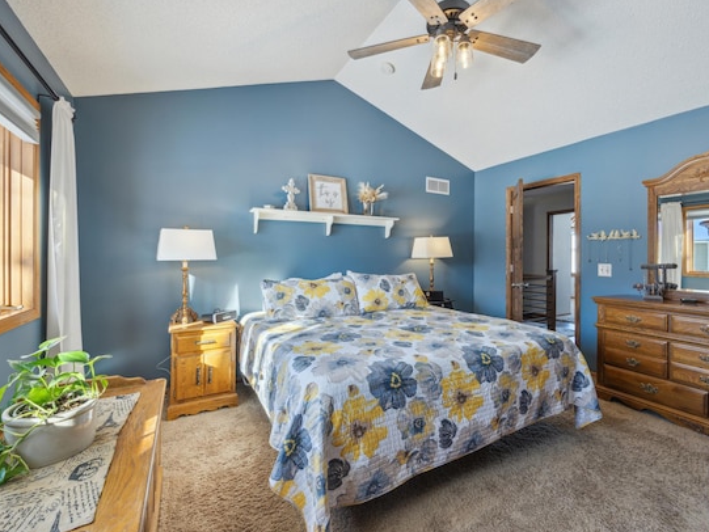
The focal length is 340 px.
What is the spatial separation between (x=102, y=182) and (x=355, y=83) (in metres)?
2.52

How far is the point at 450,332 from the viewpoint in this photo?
2.19m

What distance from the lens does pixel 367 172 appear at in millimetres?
3819

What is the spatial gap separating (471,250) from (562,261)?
11.2ft

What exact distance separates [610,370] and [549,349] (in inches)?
49.3

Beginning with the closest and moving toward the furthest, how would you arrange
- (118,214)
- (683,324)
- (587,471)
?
(587,471)
(683,324)
(118,214)

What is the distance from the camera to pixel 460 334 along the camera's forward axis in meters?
2.10

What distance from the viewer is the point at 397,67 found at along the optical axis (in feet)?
10.1

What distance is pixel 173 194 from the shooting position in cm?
298

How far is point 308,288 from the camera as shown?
2.97 meters

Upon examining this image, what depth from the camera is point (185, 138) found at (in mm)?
3013

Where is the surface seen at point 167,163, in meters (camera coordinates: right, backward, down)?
(-1.61, -2.95, -0.89)

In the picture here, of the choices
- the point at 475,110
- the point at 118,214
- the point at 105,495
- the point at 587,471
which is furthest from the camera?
the point at 475,110

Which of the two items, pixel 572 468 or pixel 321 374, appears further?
pixel 572 468

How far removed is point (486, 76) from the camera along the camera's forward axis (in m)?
2.89

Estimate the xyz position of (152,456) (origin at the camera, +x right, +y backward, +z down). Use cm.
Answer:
(-65, -110, 61)

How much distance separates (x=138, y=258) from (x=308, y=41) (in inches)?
89.2

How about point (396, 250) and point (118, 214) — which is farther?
point (396, 250)

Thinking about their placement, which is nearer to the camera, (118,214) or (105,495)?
(105,495)

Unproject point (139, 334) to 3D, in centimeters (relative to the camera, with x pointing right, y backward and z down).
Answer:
(-181, -290, 58)

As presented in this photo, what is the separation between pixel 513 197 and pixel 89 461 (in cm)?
385

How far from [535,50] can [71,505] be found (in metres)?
2.79

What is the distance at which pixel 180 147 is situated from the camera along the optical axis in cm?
300
